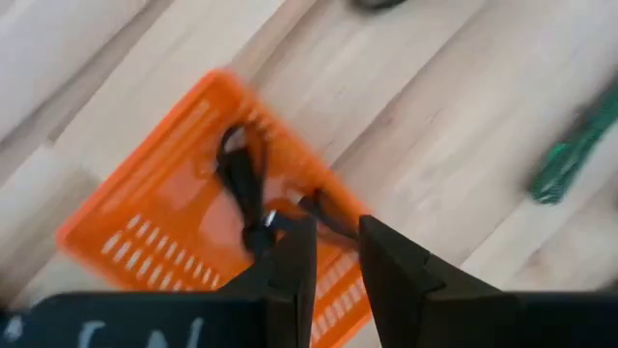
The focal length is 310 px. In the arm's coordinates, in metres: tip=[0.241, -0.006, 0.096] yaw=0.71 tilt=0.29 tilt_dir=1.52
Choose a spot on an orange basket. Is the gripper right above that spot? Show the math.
Orange basket: at (145, 241)
Going straight down, the gripper lands at: (296, 184)
Error right in the picture ≈ -0.093 m
Error up in the picture ≈ -0.028 m
Picture right, in the arm's axes = (cos(yaw), sin(yaw)) = (cos(0.71), sin(0.71)) = (0.758, 0.652)
Picture up, in the arm's axes = (-sin(yaw), cos(yaw)) = (-0.652, 0.758)
Move = error right × picture right + error up × picture up = -0.093 × (0.758, 0.652) + (-0.028) × (-0.652, 0.758) = (-0.052, -0.082) m
Target = tip + move = (0.241, -0.006) + (-0.052, -0.082) = (0.189, -0.088) m
Distance to move = √((-0.052)² + (-0.082)²) = 0.097 m
Lined up (within 0.02 m)? 0.097 ≥ 0.02, so no
